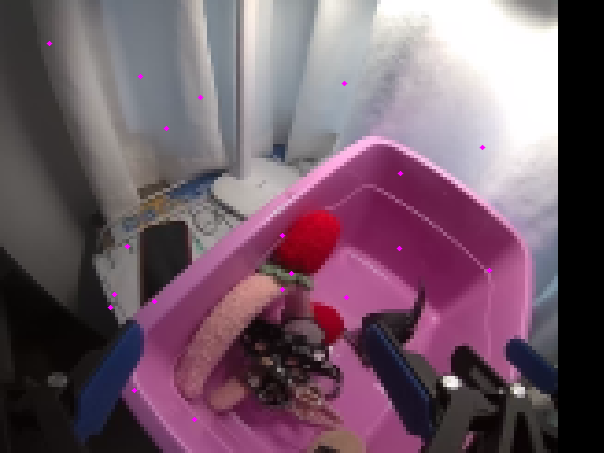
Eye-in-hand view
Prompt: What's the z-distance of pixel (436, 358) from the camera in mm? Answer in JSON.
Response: {"result_mm": 279}

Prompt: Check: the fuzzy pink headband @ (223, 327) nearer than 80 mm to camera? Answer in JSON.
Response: {"result": false}

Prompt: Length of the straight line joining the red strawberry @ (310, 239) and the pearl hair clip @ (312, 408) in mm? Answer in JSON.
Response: {"result_mm": 174}

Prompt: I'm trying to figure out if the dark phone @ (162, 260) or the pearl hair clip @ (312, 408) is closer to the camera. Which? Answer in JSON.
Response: {"result": "pearl hair clip"}

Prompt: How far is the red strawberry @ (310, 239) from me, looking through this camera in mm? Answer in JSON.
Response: {"result_mm": 229}

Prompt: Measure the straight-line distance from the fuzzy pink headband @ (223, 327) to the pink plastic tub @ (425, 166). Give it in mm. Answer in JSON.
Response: {"result_mm": 272}

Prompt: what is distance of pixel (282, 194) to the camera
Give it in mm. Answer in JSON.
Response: {"result_mm": 224}

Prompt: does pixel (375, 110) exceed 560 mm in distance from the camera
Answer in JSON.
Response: {"result": false}

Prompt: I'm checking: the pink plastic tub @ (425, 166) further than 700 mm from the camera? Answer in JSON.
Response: {"result": false}

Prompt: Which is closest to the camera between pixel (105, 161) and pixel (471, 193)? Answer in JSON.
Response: {"result": "pixel (471, 193)"}

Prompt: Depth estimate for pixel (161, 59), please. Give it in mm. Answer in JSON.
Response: {"result_mm": 295}

